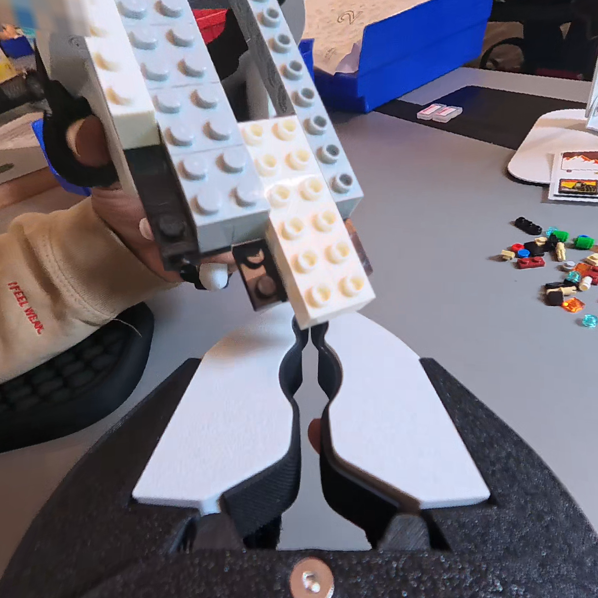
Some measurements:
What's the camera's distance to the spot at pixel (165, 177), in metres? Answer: ~0.083 metres
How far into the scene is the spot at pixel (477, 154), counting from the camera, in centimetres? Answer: ~39.7 centimetres
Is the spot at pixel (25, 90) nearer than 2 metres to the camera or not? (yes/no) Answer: yes
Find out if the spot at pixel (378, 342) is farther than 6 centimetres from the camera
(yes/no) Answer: yes
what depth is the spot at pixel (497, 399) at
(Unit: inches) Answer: ~7.7 inches
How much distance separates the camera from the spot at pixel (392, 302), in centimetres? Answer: ~26.6 centimetres
